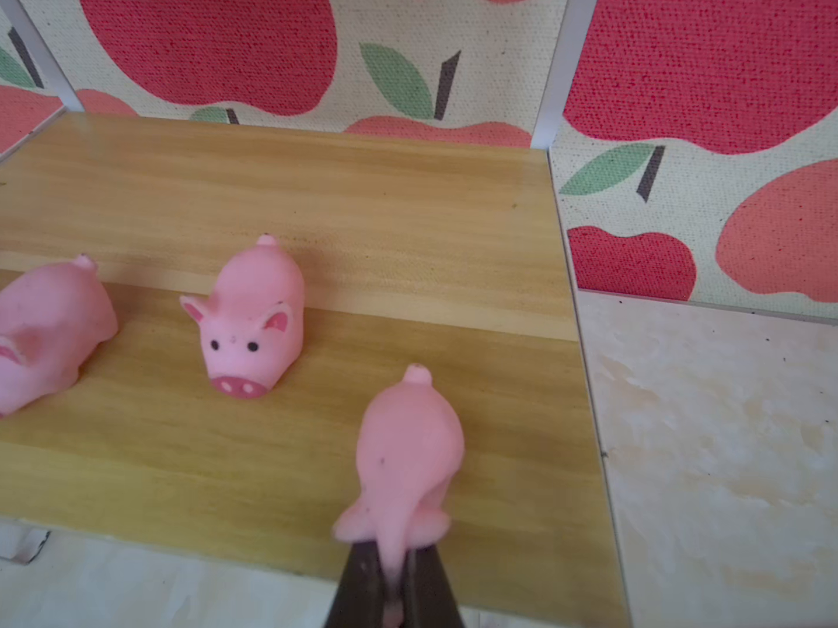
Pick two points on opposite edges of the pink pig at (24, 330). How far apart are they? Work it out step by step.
Real span ~ 3.4 cm
Opposite edges: (10, 283), (43, 395)
Apparent span = sqrt((43 - 10)**2 + (395 - 283)**2) = 117 px
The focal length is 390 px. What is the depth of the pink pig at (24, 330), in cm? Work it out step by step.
Distance = focal length * real span / apparent span = 390 * 3.4 / 117 = 11.3 cm
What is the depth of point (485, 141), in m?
0.31
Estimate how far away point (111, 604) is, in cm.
22.7
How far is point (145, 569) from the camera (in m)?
0.24
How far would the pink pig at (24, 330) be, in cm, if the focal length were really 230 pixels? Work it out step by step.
Distance = focal length * real span / apparent span = 230 * 3.4 / 117 = 6.7 cm
